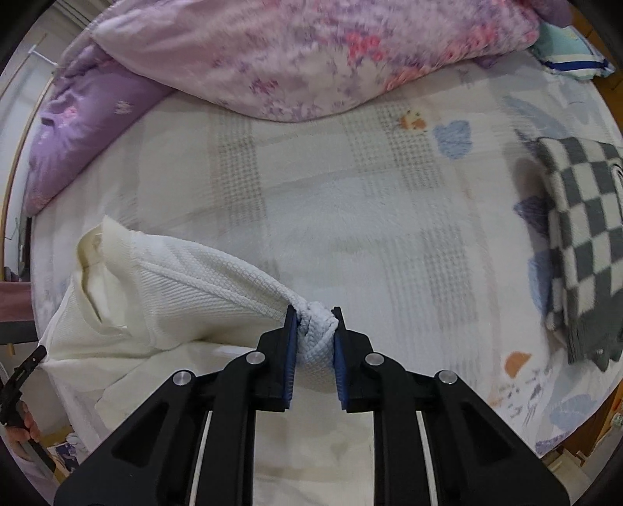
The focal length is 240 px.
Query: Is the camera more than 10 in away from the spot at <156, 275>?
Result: No
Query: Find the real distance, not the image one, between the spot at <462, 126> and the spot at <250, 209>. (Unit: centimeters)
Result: approx 30.3 cm
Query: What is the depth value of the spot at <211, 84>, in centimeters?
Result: Roughly 27.2 cm from the viewpoint.
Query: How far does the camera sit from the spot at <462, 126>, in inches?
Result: Close to 9.7 in.
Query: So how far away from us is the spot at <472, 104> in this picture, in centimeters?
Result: Roughly 24.4 cm.
